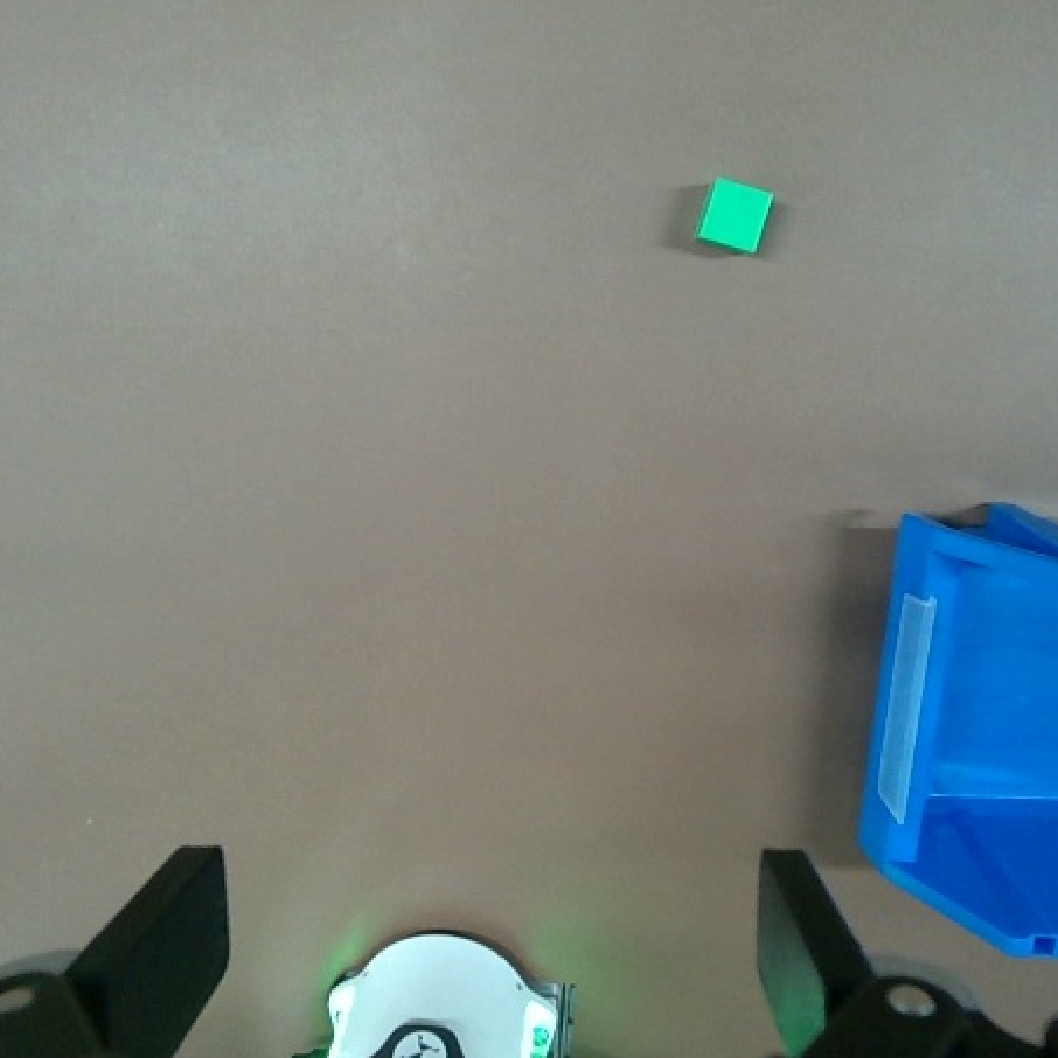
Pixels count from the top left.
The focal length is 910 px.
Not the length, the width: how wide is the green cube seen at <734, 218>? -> 1.4 in
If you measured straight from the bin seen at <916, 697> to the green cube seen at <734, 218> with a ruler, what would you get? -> 12.5 in
